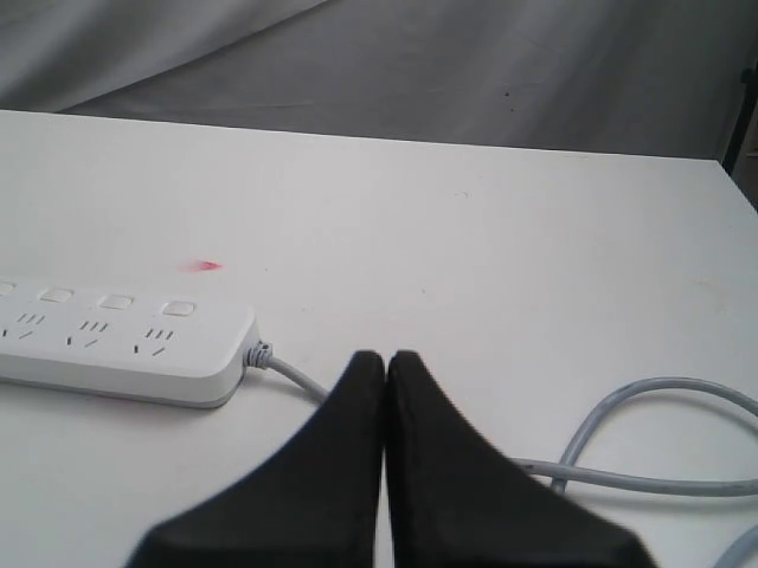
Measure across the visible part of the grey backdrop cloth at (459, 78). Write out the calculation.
Real span ≈ 137.3 cm
Opposite edges: (37, 78), (738, 78)
Span in pixels = 738 - 37 = 701 px
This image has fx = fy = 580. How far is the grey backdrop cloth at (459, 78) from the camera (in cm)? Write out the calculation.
Distance from the camera = focal length · real span / span in pixels = 580 · 137.3 / 701 = 113.6 cm
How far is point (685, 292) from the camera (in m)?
0.45
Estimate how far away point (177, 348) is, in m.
0.34
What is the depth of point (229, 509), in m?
0.06
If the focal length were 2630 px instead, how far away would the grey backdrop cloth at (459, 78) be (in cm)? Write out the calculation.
Distance from the camera = focal length · real span / span in pixels = 2630 · 137.3 / 701 = 515.1 cm
